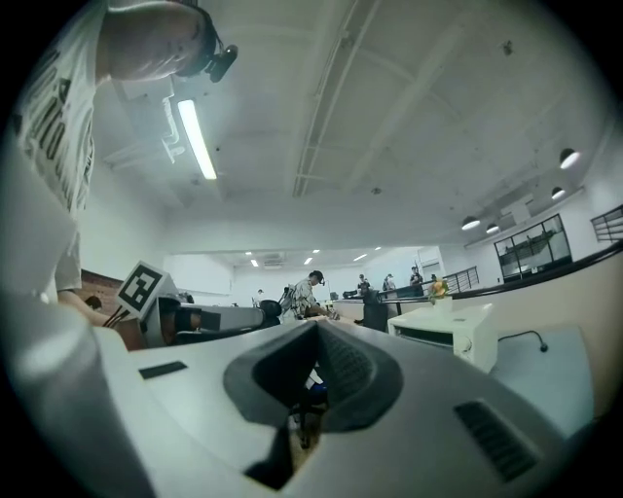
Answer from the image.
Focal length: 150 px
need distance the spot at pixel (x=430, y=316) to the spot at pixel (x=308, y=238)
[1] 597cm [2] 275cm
[2] 275cm
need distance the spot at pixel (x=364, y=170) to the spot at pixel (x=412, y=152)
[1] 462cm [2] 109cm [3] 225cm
[2] 109cm
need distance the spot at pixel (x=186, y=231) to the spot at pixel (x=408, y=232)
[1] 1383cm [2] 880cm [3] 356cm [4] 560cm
[4] 560cm
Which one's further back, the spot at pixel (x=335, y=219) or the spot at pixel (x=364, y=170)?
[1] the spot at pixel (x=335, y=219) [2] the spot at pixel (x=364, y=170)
[1] the spot at pixel (x=335, y=219)
